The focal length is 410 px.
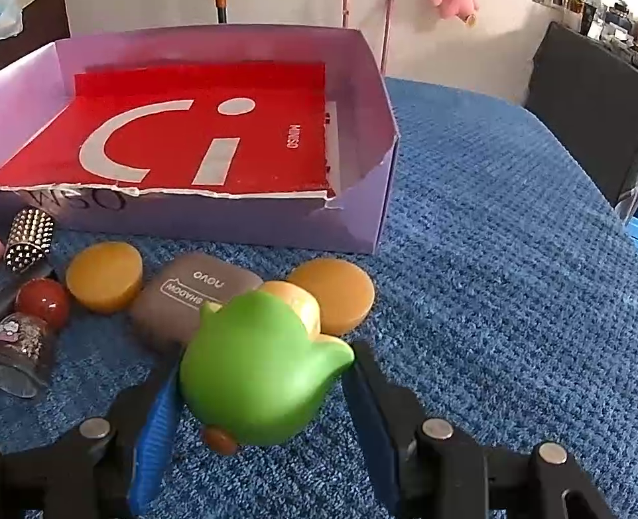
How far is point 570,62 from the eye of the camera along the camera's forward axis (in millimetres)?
1052

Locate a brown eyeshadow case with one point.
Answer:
[195, 298]

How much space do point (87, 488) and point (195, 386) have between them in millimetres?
43

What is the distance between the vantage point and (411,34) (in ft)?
4.028

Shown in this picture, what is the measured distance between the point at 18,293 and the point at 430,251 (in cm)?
20.4

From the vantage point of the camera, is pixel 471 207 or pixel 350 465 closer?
pixel 350 465

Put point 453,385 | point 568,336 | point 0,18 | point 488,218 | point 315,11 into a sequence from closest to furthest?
point 453,385 → point 568,336 → point 488,218 → point 0,18 → point 315,11

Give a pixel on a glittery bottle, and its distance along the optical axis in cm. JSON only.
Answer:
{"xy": [17, 348], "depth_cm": 11.9}

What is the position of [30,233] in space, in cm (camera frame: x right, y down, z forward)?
(-14.7, -1.3, 17.0)

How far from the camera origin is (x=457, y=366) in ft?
0.536

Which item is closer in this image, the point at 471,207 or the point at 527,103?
the point at 471,207

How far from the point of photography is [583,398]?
151 millimetres

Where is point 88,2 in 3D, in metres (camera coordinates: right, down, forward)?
(-0.821, -0.962, 1.104)

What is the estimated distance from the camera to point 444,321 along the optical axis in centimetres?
18.0

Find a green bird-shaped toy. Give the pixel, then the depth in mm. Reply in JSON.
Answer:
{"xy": [259, 375], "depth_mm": 92}

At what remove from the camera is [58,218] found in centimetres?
19.0

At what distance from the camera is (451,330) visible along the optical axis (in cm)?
17.6

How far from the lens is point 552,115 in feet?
3.958

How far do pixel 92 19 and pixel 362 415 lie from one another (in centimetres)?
164.8

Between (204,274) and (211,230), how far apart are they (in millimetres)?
37
